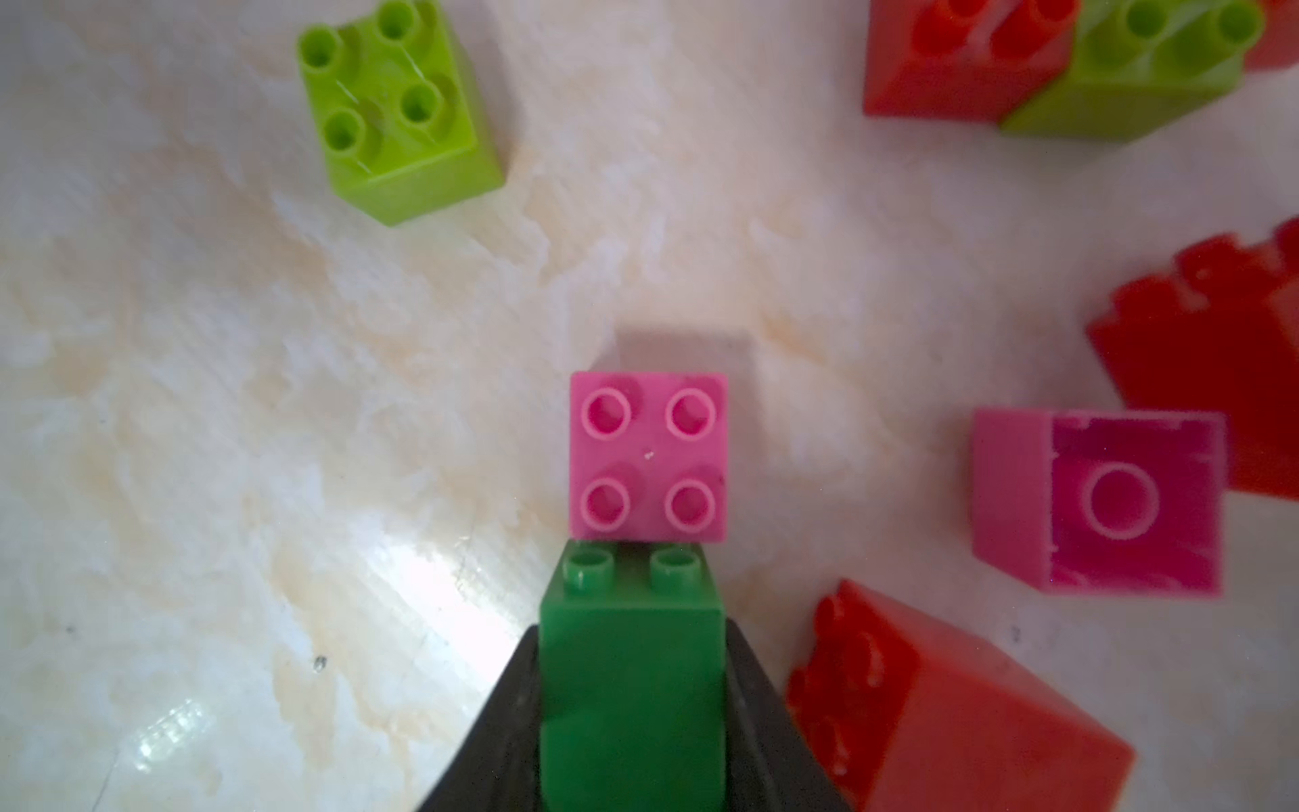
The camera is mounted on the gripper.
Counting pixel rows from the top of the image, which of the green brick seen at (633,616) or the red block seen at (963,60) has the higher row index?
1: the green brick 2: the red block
1
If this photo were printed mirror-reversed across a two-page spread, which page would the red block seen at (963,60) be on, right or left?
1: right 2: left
2
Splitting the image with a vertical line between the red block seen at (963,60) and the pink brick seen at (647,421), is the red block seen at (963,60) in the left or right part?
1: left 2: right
2
